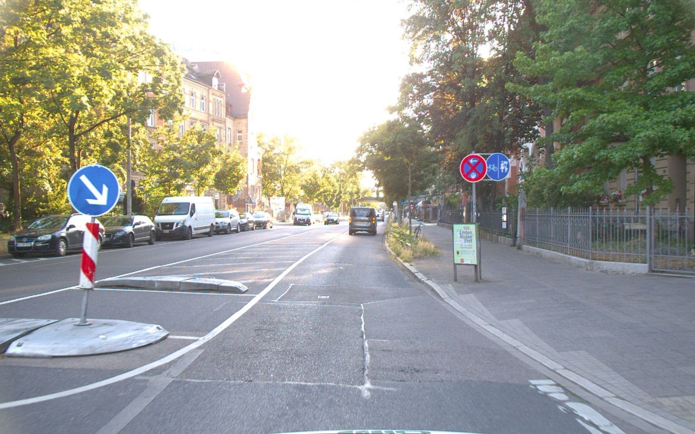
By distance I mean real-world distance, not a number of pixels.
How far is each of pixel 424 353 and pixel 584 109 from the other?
1153 centimetres

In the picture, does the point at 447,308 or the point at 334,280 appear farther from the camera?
the point at 334,280

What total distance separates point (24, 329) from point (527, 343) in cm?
687

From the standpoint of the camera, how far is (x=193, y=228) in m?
33.9

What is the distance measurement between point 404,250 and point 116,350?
14750 mm

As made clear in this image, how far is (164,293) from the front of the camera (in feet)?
37.2

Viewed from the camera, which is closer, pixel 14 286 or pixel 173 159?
pixel 14 286

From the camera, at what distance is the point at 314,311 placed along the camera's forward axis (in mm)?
9872

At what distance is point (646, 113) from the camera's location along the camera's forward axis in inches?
639

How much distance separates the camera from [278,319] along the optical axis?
9068 mm

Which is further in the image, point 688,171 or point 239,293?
point 688,171

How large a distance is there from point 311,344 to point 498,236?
779 inches

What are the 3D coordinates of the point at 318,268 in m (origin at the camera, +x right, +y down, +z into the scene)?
(-1.01, 1.55, 17.16)

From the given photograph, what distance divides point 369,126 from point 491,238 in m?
48.7

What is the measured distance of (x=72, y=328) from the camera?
708cm

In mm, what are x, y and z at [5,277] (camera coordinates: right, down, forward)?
(-8848, 1552, 14863)

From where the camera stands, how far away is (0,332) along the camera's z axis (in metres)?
6.71

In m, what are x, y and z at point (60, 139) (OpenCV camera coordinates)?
(-15.45, -3.72, 30.86)

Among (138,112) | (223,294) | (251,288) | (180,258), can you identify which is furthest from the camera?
(138,112)

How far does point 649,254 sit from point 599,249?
1843 mm

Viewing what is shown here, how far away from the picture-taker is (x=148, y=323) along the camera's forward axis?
28.2ft

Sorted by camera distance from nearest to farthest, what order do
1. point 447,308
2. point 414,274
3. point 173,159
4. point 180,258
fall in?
point 447,308
point 414,274
point 180,258
point 173,159

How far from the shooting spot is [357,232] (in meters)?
40.3
